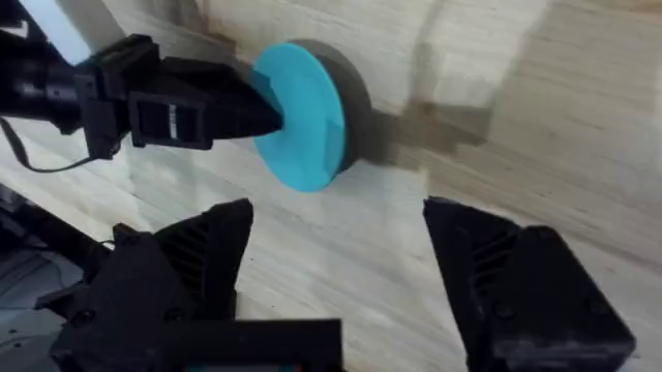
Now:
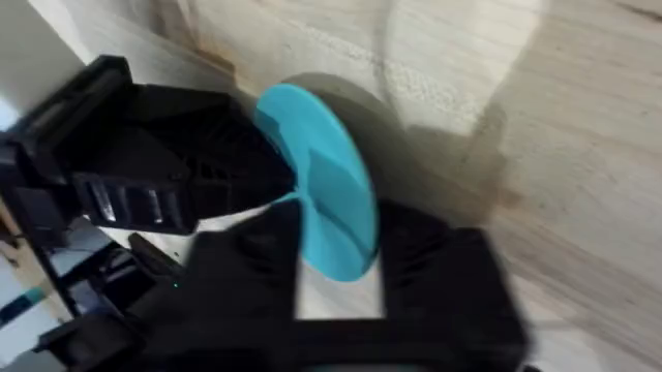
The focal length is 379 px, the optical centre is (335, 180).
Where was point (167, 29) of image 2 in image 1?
[182, 18]
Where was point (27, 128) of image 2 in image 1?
[100, 60]
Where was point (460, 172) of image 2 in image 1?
[397, 94]
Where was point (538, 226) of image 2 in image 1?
[449, 125]
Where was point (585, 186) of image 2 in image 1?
[471, 87]
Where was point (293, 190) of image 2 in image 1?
[280, 128]
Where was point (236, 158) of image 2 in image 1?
[239, 99]
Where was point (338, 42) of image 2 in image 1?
[313, 12]
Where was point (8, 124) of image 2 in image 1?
[82, 58]
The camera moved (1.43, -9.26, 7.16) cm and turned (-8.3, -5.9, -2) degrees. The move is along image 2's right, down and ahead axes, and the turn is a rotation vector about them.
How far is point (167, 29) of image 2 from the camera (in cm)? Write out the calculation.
Match in image 1: (182, 18)
Lens distortion: small
Without the rotation = (182, 18) rotated by (8.3, 5.9, 2) degrees = (223, -49)
Shift in y = -49 - 29 = -78 px
Pixels from centre = -49 - 180 = -229 px
Depth = (focal length * move down - pixels from centre * move ahead) / shift = (379 * (-9.26) - (-229) * 7.16) / (-78) = (-3509.54 - (-1639.64)) / (-78) = -1869.9 / (-78) = 24.0 cm
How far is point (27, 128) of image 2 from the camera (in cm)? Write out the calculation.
Match in image 1: (100, 60)
Lens distortion: small
Without the rotation = (100, 60) rotated by (8.3, 5.9, 2) degrees = (144, -3)
Shift in y = -3 - 128 = -131 px
Pixels from centre = -3 - 180 = -183 px
Depth = (focal length * move down - pixels from centre * move ahead) / shift = (379 * (-9.26) - (-183) * 7.16) / (-131) = (-3509.54 - (-1310.28)) / (-131) = -2199.26 / (-131) = 16.8 cm
